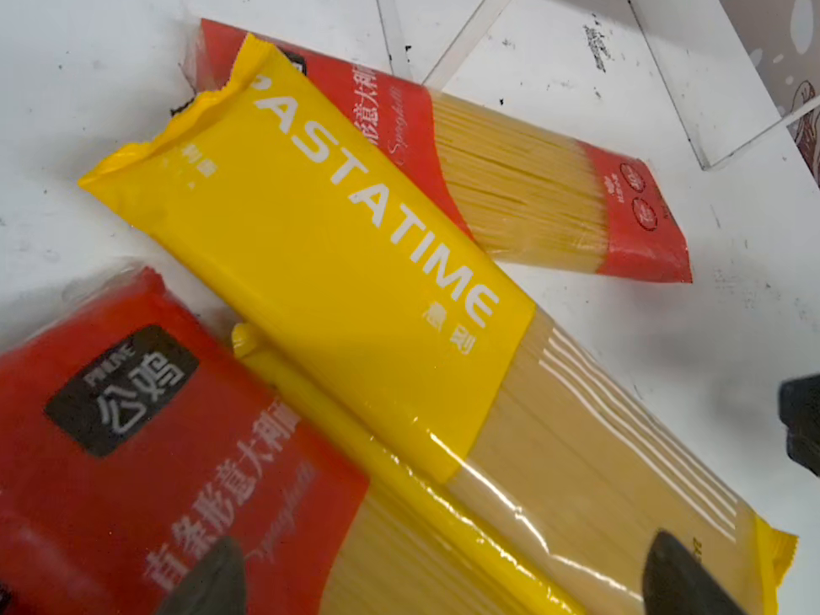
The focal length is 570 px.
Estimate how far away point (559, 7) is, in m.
0.464
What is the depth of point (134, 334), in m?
0.167
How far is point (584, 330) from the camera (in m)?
0.314
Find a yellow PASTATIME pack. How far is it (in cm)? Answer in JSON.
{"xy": [262, 188], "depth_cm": 19.3}
